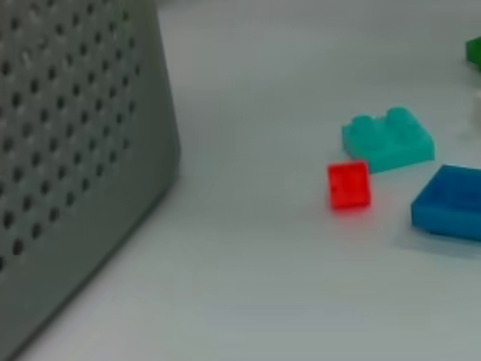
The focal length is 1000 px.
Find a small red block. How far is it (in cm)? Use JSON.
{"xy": [347, 179], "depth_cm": 38.9}
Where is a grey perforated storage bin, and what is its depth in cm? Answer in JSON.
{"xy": [10, 151], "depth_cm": 31.1}
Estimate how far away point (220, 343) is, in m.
0.332
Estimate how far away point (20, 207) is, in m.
0.318
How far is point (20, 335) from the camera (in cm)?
32.8
